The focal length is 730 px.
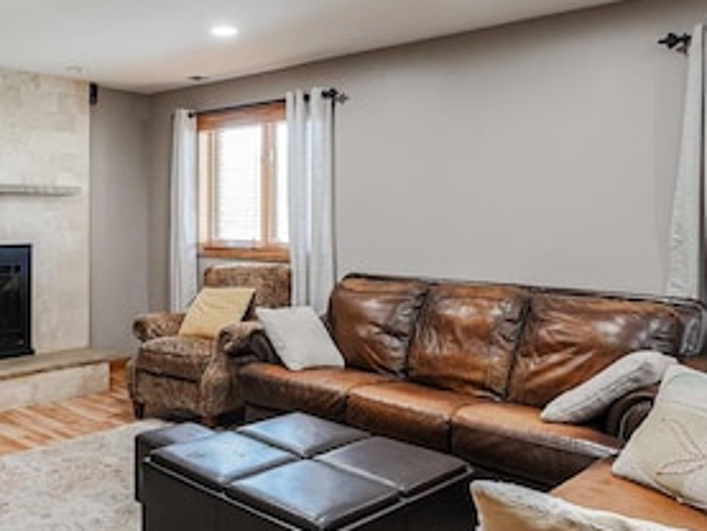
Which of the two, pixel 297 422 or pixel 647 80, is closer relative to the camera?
pixel 297 422

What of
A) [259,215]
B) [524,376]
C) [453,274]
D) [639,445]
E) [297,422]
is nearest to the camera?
[639,445]

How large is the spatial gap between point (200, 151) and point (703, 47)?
12.1 feet

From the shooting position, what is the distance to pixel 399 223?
481 cm

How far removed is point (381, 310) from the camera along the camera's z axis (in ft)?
14.6

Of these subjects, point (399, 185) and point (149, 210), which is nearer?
point (399, 185)

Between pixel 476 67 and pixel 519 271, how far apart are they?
122 cm

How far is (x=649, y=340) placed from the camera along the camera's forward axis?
365 centimetres

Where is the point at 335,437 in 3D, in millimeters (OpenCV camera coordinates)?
(-99, 703, 3104)

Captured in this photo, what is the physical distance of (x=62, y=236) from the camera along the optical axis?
5.53 meters

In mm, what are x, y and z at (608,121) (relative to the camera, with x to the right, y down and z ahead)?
(1278, -764, 4017)

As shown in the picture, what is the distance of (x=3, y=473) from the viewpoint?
11.8 feet

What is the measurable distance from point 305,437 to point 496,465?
85 centimetres

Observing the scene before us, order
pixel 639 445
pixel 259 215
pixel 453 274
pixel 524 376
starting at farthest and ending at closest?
pixel 259 215
pixel 453 274
pixel 524 376
pixel 639 445

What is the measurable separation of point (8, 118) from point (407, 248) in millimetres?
3070

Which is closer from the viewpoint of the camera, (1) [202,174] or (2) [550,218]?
(2) [550,218]

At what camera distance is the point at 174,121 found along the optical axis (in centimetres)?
593

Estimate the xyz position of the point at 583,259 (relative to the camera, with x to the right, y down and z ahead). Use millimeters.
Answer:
(1169, -53, 4140)

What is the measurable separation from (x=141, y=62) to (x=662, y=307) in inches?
138

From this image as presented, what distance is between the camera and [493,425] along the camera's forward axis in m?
3.38

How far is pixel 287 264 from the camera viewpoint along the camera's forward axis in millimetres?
5462

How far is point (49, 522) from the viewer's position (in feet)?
10.2

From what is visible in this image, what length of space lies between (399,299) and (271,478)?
2.02m
